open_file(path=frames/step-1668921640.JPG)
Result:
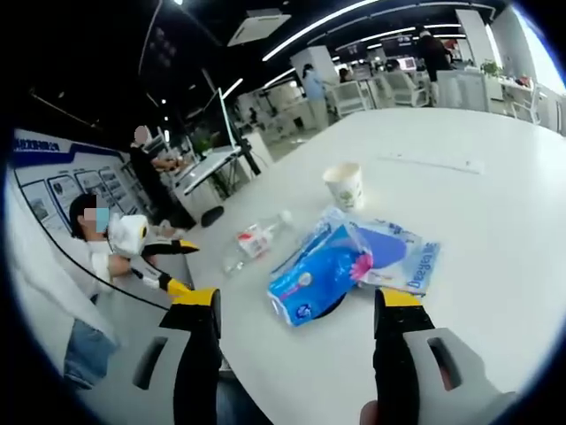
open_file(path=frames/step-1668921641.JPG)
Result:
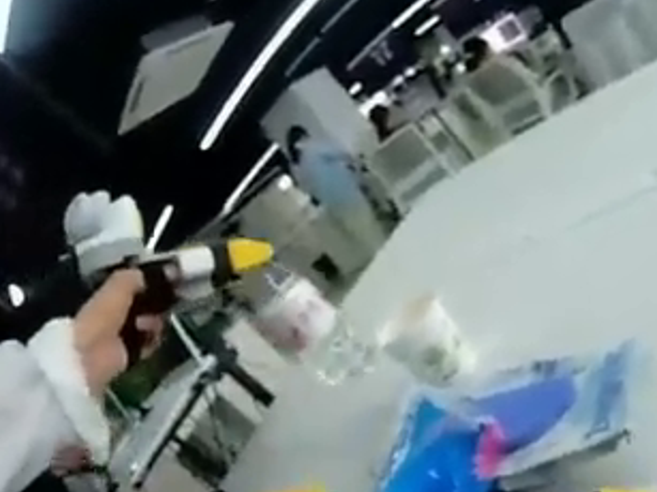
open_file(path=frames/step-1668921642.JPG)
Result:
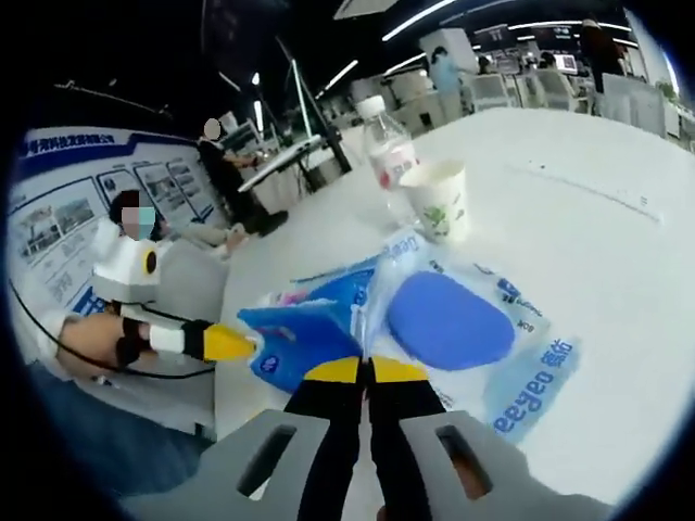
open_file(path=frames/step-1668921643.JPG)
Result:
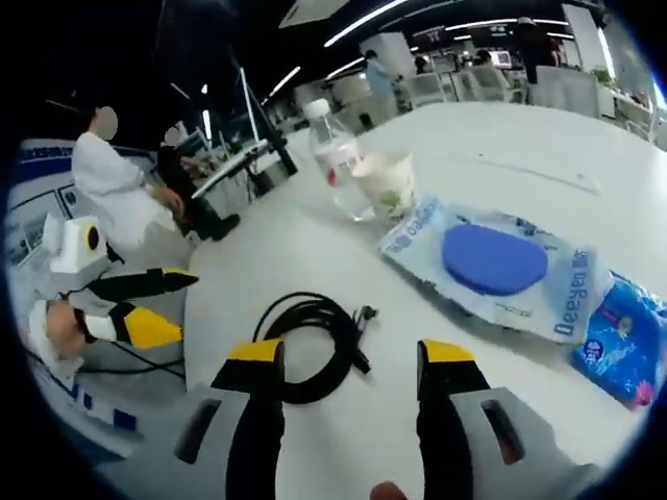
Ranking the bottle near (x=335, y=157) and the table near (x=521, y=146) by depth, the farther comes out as the table.
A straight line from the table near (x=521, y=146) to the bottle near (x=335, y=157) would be thirty-eight centimetres long.
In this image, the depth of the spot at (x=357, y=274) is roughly twenty-four centimetres.
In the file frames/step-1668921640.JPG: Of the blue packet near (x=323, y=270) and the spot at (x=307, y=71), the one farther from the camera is the spot at (x=307, y=71).
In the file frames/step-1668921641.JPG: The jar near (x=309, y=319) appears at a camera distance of forty-four centimetres.
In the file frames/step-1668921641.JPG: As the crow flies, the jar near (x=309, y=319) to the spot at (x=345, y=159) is three hundred fifty-nine centimetres.
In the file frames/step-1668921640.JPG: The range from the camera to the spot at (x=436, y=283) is eighteen centimetres.
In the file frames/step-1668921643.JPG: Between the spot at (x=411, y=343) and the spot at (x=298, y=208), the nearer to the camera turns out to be the spot at (x=411, y=343).
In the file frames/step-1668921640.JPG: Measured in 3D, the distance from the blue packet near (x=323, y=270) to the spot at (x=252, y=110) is five hundred twenty-eight centimetres.
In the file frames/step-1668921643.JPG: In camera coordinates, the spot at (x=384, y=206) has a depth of twenty-five centimetres.
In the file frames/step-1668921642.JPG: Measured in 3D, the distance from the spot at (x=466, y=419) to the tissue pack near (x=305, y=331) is thirteen centimetres.
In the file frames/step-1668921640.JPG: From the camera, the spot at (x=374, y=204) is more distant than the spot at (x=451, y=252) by sixteen centimetres.
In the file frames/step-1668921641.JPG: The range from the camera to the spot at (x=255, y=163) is five hundred forty-nine centimetres.
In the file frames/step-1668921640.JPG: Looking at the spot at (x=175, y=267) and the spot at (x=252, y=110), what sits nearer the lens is the spot at (x=175, y=267).
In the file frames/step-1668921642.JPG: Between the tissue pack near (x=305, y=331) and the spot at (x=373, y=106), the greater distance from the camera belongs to the spot at (x=373, y=106).
